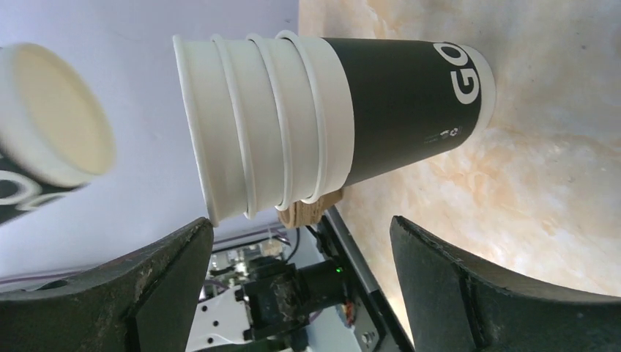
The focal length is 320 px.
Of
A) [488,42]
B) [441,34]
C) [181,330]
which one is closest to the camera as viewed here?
[181,330]

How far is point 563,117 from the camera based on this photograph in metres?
0.142

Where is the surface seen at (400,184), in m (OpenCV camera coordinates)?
(0.080, 0.006, 0.282)

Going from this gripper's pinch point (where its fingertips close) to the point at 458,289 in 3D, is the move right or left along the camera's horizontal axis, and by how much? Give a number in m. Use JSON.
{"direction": "right", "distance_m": 0.043}

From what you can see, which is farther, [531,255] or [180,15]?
[180,15]

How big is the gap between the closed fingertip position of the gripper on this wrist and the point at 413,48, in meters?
0.102

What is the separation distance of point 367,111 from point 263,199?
0.188ft

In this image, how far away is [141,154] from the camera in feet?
1.826

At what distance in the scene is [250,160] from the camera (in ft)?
0.385

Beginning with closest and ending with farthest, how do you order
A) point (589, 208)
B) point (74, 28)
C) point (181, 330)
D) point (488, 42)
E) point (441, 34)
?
1. point (181, 330)
2. point (589, 208)
3. point (488, 42)
4. point (441, 34)
5. point (74, 28)

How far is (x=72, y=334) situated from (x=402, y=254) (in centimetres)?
11.1

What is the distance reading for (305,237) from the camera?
2.057 ft

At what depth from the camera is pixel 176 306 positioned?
105mm

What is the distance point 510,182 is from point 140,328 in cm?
18.5

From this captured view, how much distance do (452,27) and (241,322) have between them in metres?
0.362

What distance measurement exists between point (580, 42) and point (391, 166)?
0.303 ft

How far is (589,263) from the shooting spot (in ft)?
0.474

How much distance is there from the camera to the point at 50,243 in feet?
2.003

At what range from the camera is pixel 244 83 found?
0.381 ft

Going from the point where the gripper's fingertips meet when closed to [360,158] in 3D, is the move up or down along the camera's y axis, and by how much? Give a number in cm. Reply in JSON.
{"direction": "up", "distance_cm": 2.9}

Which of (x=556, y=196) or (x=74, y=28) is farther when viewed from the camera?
(x=74, y=28)

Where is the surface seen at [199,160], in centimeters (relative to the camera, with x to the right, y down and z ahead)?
(-3.9, -0.6, 11.1)

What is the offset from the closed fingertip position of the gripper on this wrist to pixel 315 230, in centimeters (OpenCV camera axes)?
(1.1, 6.7, 38.3)

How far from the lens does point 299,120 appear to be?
12.3 cm

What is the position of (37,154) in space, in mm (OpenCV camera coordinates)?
(-121, -10, 138)

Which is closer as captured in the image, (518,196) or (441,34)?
(518,196)

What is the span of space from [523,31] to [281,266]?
352mm
